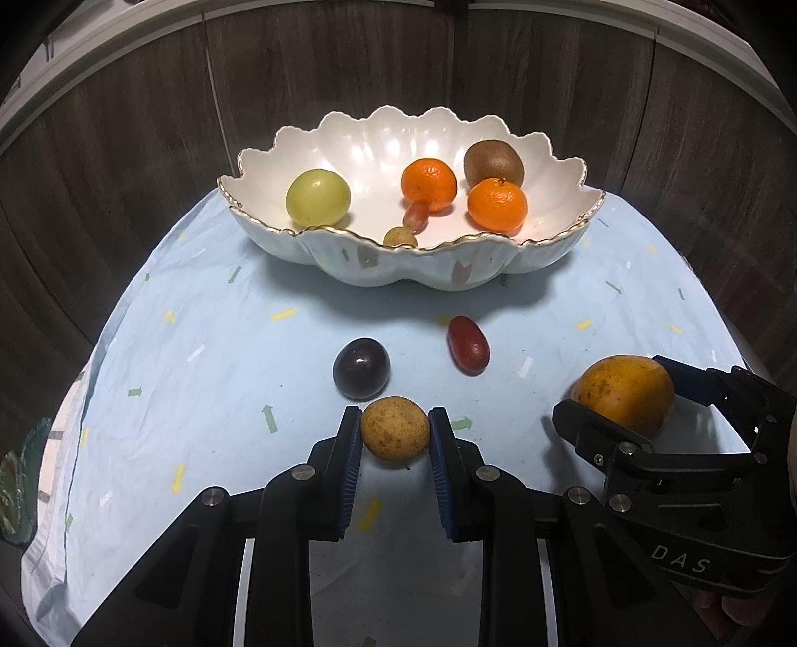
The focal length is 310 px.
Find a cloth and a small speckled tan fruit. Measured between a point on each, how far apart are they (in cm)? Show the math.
Cloth: at (205, 382), depth ≈ 14.8 cm
Small speckled tan fruit: at (394, 427), depth ≈ 10.3 cm
Offset across the image ≈ 10.7 cm
Depth offset = 14.8 − 10.3 = 4.5 cm
Straight-line distance = √(offset across the image² + depth offset²) = √(10.7² + 4.5²) = 11.6 cm
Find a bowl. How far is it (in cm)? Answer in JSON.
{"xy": [369, 151], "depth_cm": 28.5}
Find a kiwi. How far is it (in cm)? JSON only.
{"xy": [491, 158], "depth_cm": 21.7}
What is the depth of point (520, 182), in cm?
22.7
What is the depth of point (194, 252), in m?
0.222
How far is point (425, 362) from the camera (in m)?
0.159
